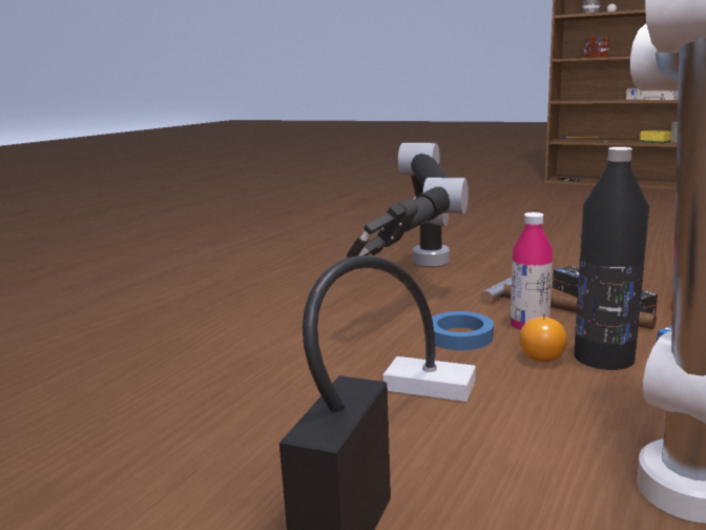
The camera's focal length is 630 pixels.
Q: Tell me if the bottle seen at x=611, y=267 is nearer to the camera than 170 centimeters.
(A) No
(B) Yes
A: B
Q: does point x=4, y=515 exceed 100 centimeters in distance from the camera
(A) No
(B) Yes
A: A
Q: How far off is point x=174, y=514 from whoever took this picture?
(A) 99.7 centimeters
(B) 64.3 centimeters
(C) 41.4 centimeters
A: B
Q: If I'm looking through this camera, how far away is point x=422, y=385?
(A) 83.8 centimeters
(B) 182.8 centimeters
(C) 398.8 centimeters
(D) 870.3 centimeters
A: A
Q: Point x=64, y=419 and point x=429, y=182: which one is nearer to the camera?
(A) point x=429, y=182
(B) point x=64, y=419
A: B
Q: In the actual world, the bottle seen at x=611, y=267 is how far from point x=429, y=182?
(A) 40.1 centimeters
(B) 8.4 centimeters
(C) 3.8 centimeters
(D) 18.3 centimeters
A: A
